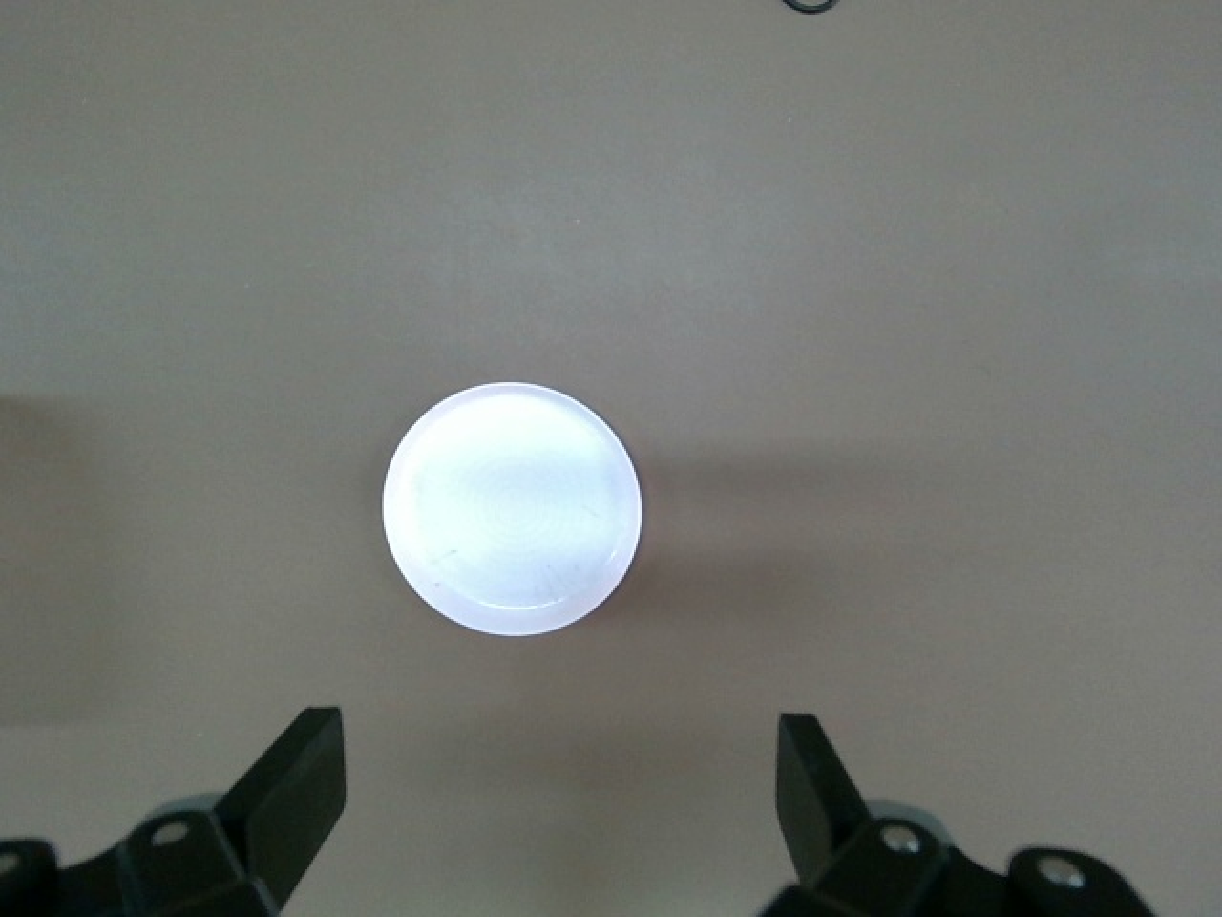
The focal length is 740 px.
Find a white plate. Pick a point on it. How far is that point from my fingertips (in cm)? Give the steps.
Where the fingertips would meet: pixel (567, 730), depth: about 16.4 cm
White plate: pixel (510, 497), depth: about 54.0 cm
Forward = object depth - fingertip depth = 54.0 - 16.4 = 37.6 cm
Right of the fingertips: about -6.6 cm
Down from the fingertips: about -3.4 cm
Straight-line distance = sqrt(forward^2 + right^2 + down^2) = sqrt(37.6^2 + (-6.6)^2 + (-3.4)^2) = 38.3 cm
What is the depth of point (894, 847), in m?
0.102
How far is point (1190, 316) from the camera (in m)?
0.516
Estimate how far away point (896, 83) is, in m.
0.495
